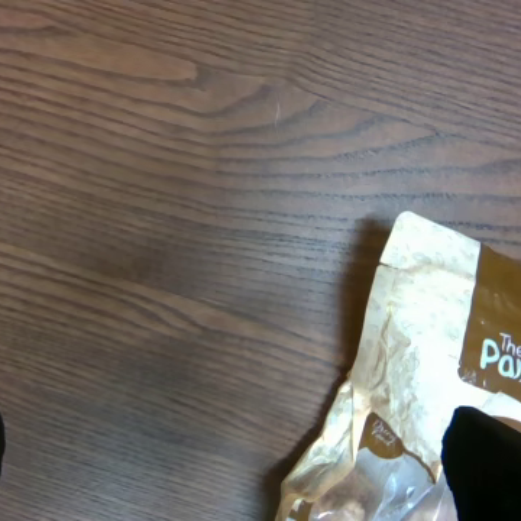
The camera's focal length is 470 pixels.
In which lateral direction, left or right, does the packet sit relative to the gripper? Return JSON. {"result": "right"}
How far in the gripper's pointing direction does the packet lie beyond the fingertips, in m? Return JSON. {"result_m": 0.100}
